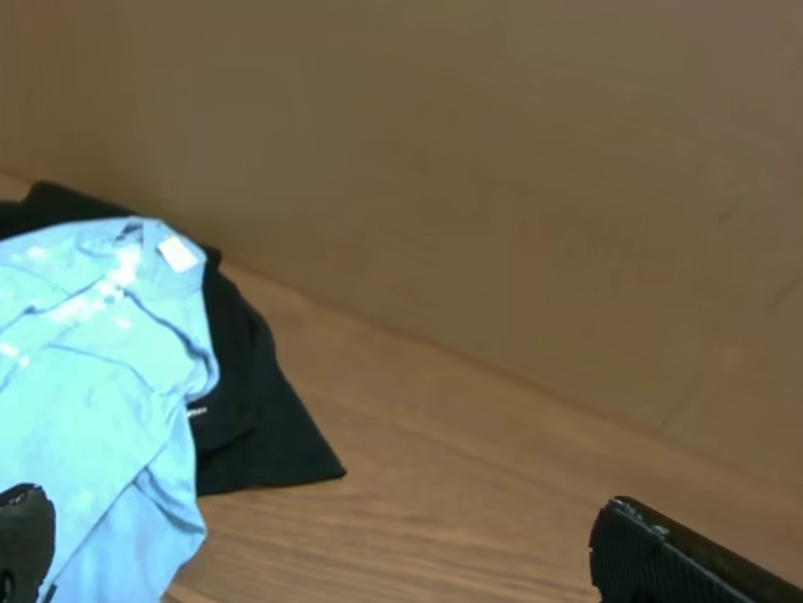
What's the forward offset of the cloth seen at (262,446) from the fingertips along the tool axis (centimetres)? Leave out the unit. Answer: 26.2
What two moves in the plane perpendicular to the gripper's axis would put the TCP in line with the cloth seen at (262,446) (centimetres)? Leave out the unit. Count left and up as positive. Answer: 4.8, -19.6
